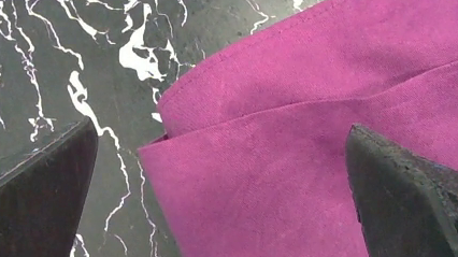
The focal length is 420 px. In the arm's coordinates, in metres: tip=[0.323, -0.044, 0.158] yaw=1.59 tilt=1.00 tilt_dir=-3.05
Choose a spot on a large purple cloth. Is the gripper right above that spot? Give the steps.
Large purple cloth: at (444, 54)
Going straight down, the gripper lands at: (233, 135)
Error right in the image ≈ 0.101 m
Error up in the image ≈ 0.039 m
Image right, in the arm's axes = (cos(yaw), sin(yaw)) = (cos(1.59), sin(1.59)) = (-0.019, 1.000)
Image up, in the arm's axes = (-sin(yaw), cos(yaw)) = (-1.000, -0.019)
Move = error right × image right + error up × image up = 0.101 × (-0.019, 1.000) + 0.039 × (-1.000, -0.019) = (-0.041, 0.100) m
New position = tip + move = (0.323, -0.044) + (-0.041, 0.100) = (0.282, 0.056) m
Distance to move = √((-0.041)² + 0.100²) = 0.108 m
Lined up (within 0.02 m)? 0.108 ≥ 0.02, so no
